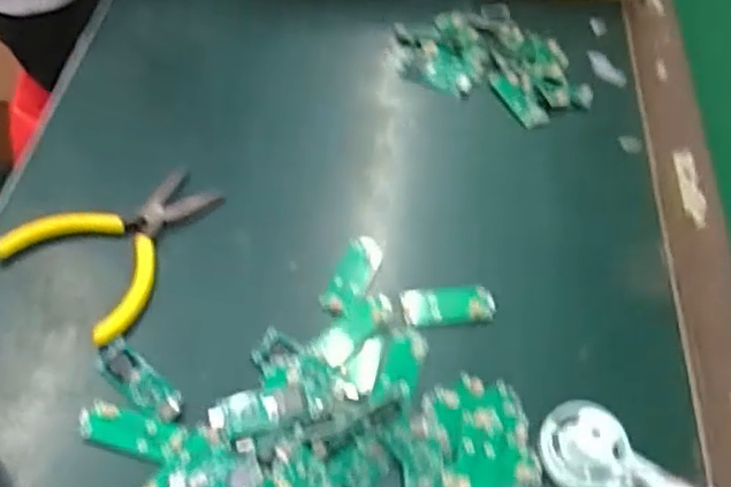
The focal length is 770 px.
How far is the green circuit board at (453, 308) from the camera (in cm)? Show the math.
Edge pixels: (401, 310), (495, 302)
Physical span ≈ 5.3 cm
Span in the image = √((495 − 401)² + (310 − 302)²) = 94 px
Depth = focal length × physical span ÷ span in the image = 770 × 5.3 ÷ 94 = 43.4 cm
